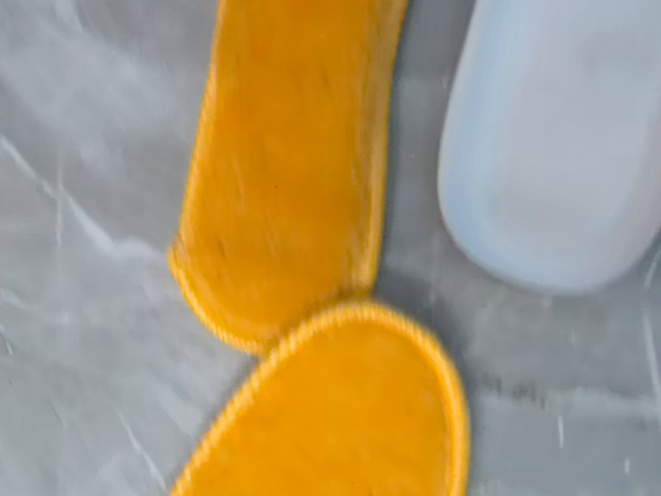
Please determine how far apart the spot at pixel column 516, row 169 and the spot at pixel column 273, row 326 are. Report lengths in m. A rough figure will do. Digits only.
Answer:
0.08
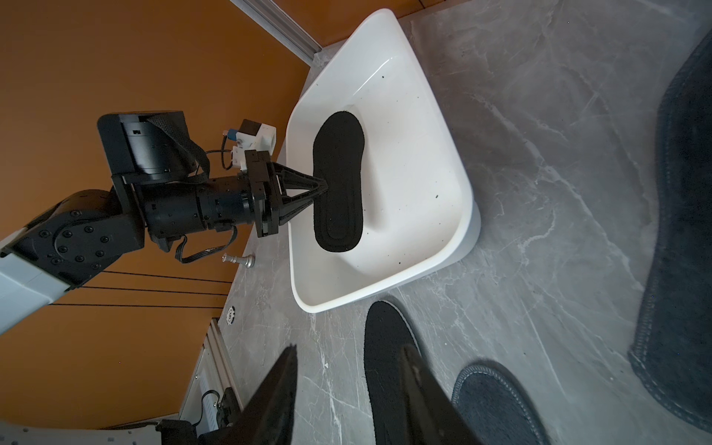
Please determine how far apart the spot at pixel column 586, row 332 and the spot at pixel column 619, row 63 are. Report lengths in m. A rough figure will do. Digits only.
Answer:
0.21
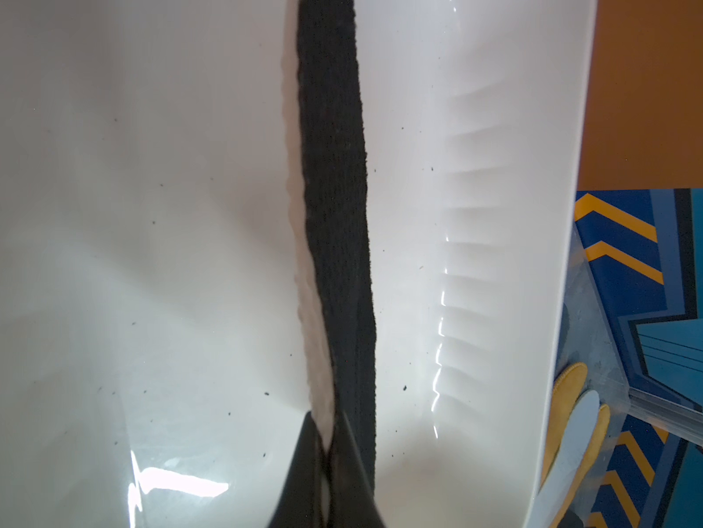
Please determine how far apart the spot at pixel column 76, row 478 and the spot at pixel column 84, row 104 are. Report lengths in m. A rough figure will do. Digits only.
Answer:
0.13
